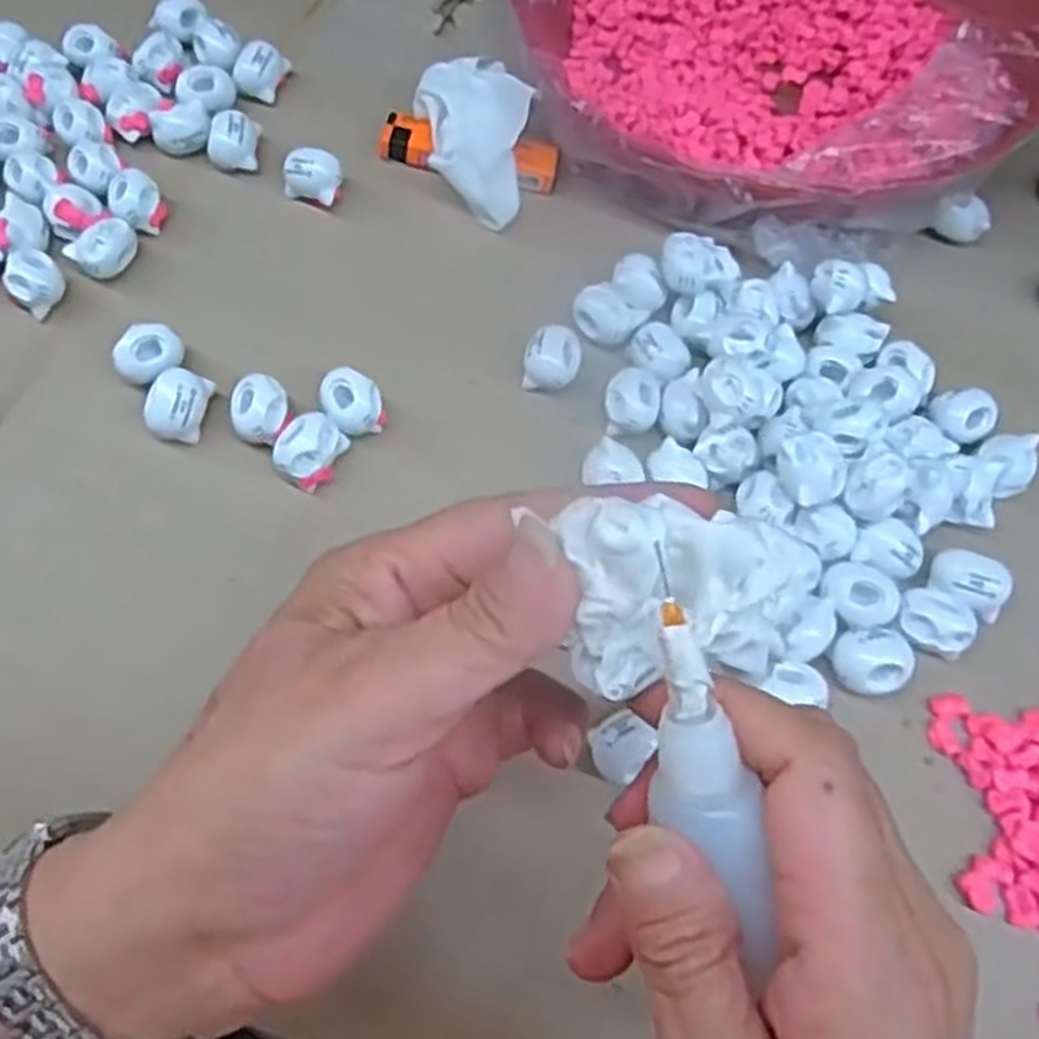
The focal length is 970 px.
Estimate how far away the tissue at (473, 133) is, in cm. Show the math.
Edge pixels: (494, 62), (494, 230)
True span ≈ 7.5 cm
Span in the image = 230 − 62 = 168 px
Distance = focal length × true span ÷ span in the image = 970 × 7.5 ÷ 168 = 43.3 cm
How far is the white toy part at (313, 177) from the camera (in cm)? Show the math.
Edge pixels: (313, 147), (313, 205)
True span ≈ 2.5 cm
Span in the image = 205 − 147 = 58 px
Distance = focal length × true span ÷ span in the image = 970 × 2.5 ÷ 58 = 41.8 cm
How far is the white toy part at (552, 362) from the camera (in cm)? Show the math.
Edge pixels: (552, 324), (552, 392)
True span ≈ 2.7 cm
Span in the image = 392 − 324 = 68 px
Distance = focal length × true span ÷ span in the image = 970 × 2.7 ÷ 68 = 38.5 cm
